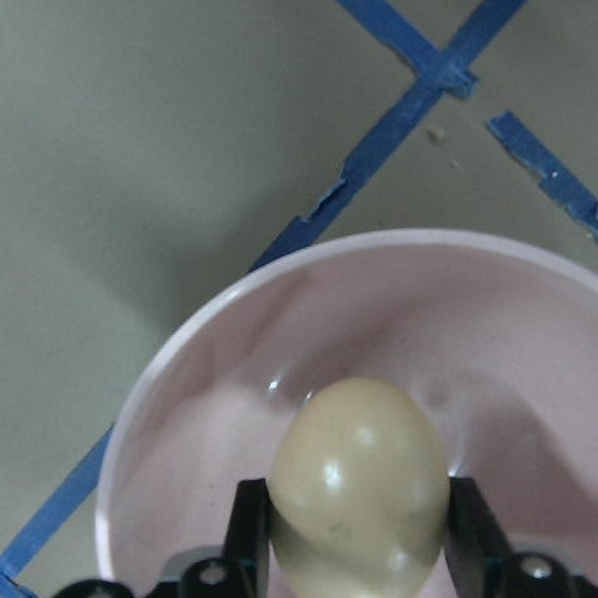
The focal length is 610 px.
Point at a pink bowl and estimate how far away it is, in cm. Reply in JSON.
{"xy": [561, 398], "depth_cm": 19.4}
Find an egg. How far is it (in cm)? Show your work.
Pixel: (358, 480)
Endpoints: (270, 494), (448, 494)
Size in the image = 448 - 270 = 178 px
Physical size ≈ 4.3 cm
Distance = focal length * physical size / size in the image = 610 * 4.3 / 178 = 14.7 cm
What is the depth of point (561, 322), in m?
0.190
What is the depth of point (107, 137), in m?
0.196
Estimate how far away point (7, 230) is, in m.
0.201
